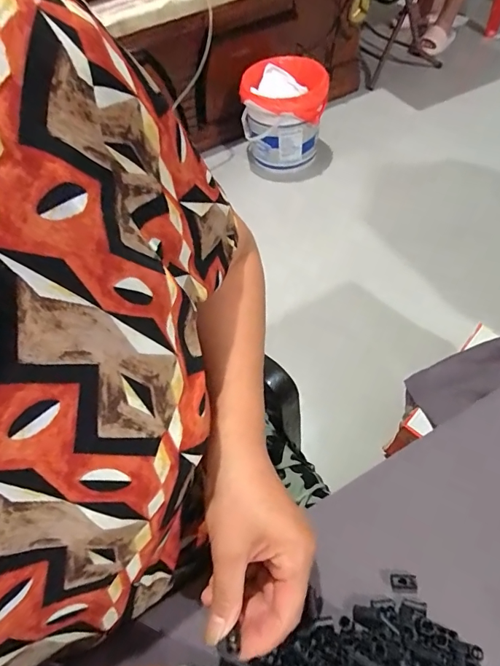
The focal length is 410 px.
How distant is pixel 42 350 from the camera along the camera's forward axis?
193 millimetres

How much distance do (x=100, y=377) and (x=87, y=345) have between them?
1.9 cm

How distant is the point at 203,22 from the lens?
1303mm

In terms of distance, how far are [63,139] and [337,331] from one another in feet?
2.81

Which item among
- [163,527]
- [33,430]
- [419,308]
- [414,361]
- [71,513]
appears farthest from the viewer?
[419,308]

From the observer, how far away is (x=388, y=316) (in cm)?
102.5

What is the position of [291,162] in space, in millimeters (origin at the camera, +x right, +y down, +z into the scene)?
(148, -612, 1467)

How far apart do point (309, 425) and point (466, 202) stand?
1155 millimetres

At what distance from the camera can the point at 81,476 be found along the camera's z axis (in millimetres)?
218

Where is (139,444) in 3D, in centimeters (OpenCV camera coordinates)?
(-6.2, 6.3, 23.0)

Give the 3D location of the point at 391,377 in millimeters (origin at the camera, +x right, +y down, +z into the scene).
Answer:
(304, 97, 879)

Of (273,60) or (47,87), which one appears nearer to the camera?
(47,87)

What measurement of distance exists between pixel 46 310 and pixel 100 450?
81 millimetres

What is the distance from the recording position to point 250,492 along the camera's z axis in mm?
275

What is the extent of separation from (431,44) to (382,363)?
1.69 meters

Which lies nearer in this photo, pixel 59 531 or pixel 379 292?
pixel 59 531

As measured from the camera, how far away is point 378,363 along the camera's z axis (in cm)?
90.6

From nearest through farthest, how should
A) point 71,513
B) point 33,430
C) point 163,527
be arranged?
point 33,430 → point 71,513 → point 163,527

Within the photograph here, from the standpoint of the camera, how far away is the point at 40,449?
205 millimetres

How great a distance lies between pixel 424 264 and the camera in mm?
1651

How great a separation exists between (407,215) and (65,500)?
5.480 feet

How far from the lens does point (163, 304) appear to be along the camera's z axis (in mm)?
227

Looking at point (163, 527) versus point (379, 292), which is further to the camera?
point (379, 292)
